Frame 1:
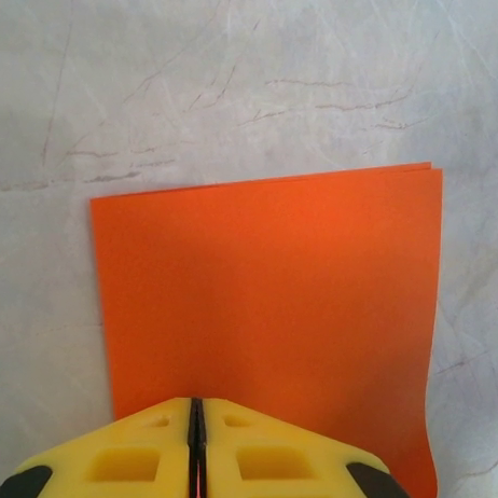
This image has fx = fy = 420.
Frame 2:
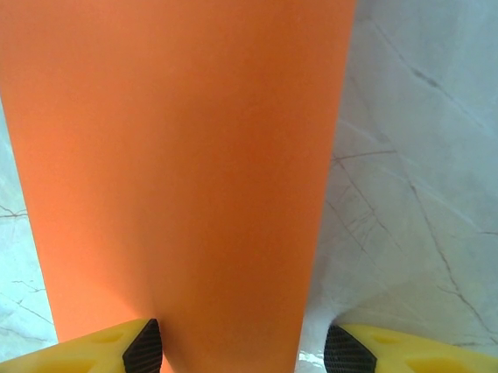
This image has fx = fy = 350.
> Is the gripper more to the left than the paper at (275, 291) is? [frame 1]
yes
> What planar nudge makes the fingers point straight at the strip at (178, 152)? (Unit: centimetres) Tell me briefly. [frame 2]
Shift 1.6 cm left and 4.9 cm up.
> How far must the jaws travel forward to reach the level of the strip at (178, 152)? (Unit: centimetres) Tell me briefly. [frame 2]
Estimated 0.8 cm.
